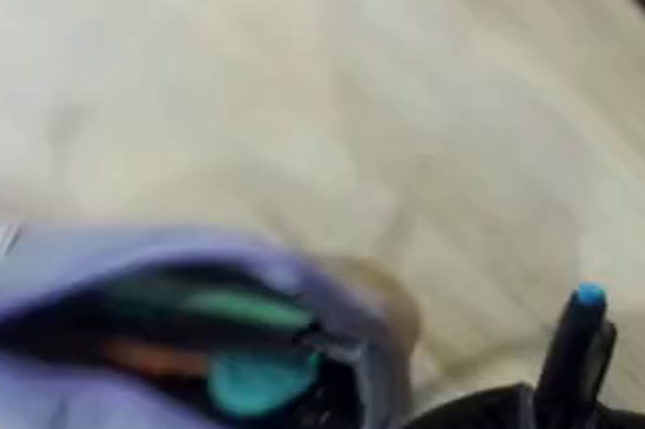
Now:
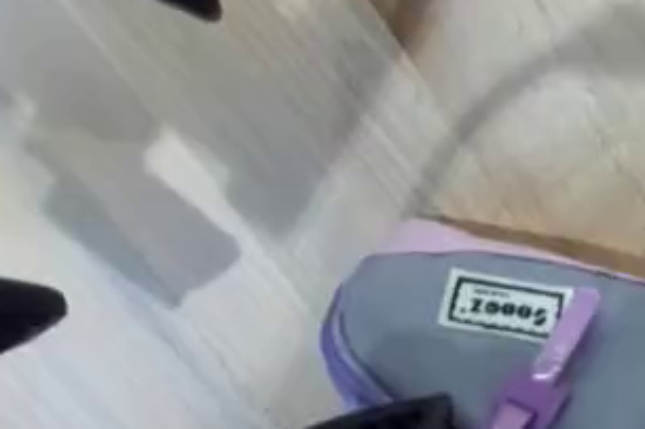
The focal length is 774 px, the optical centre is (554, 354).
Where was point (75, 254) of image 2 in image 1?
out of view
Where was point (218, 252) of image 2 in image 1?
out of view
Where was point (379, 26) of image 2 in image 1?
out of view
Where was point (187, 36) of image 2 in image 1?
out of view
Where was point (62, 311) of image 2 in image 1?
out of view
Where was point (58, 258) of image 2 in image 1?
out of view
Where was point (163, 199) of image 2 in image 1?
out of view
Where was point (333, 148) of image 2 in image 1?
out of view
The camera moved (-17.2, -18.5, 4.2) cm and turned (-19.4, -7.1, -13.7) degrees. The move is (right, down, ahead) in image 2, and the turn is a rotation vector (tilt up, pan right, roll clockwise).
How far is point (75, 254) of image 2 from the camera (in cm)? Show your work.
In image 1: out of view, so can't triangulate
Estimated depth ≈ 31.4 cm
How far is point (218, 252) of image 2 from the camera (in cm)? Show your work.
In image 1: out of view, so can't triangulate
Estimated depth ≈ 30.4 cm
